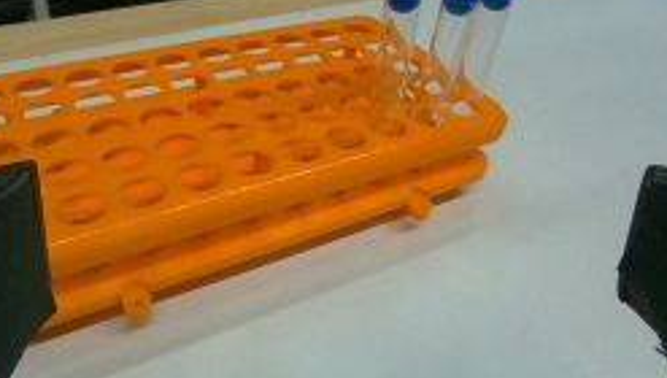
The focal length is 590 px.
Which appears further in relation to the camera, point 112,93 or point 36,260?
point 112,93

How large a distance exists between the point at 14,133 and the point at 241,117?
0.312 ft

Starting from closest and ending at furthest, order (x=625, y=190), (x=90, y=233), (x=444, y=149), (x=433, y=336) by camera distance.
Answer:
(x=90, y=233) → (x=433, y=336) → (x=444, y=149) → (x=625, y=190)

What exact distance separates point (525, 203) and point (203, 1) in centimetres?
33.3

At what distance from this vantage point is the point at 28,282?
0.257 ft

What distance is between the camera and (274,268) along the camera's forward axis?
25.6cm

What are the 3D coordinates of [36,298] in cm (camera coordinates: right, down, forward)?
(-4.2, 1.6, 8.0)

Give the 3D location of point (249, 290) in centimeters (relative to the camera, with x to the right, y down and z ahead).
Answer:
(-3.6, 4.2, 24.6)

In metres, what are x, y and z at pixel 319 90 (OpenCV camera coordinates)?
(-0.007, -0.048, 0.285)

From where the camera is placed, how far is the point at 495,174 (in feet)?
1.086

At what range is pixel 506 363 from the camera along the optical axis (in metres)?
0.238

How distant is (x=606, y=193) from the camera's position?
1.086 feet

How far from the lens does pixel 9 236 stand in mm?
74

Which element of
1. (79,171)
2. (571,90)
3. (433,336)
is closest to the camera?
(79,171)

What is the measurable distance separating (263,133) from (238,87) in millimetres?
38

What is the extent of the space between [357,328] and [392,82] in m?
0.103

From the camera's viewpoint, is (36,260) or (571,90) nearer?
(36,260)

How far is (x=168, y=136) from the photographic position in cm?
24.1

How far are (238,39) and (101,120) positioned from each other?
0.099 meters

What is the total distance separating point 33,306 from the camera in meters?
0.080

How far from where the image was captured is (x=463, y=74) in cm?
26.3

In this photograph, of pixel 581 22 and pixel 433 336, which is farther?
pixel 581 22

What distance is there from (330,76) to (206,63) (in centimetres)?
6.4
